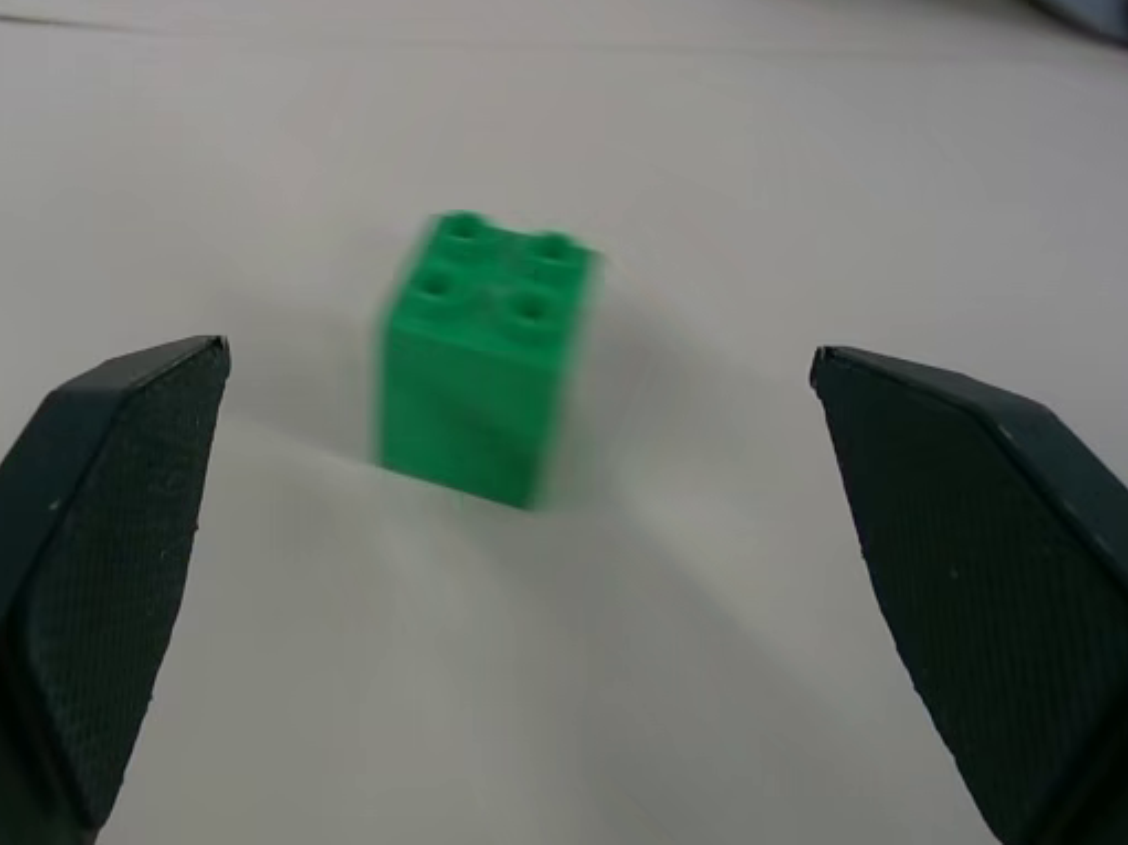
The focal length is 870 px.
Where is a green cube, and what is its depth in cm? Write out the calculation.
Location: (486, 314)
Edge pixels: (444, 484), (505, 233)
Size in pixels = sqrt((505 - 444)^2 + (484 - 233)^2) = 258 px
Actual size ≈ 4.5 cm
Distance from the camera = focal length * actual size / size in pixels = 870 * 4.5 / 258 = 15.2 cm
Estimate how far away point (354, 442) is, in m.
0.155
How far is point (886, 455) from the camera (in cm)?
8.5
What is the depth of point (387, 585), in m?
0.133
